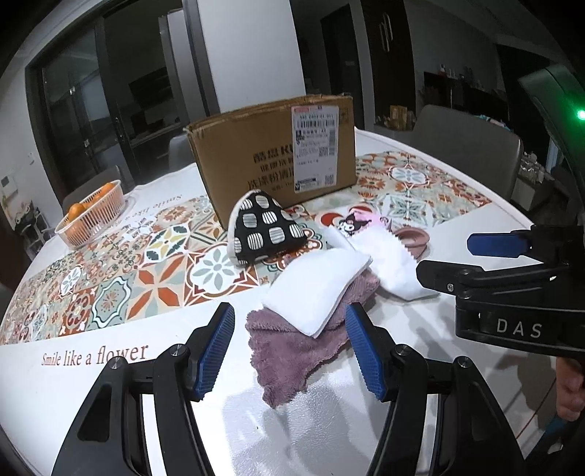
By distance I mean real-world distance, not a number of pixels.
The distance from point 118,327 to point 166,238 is 169mm.
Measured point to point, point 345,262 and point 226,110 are 1440mm apart.
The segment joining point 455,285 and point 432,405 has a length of 100mm.
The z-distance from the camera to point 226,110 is 1204mm.
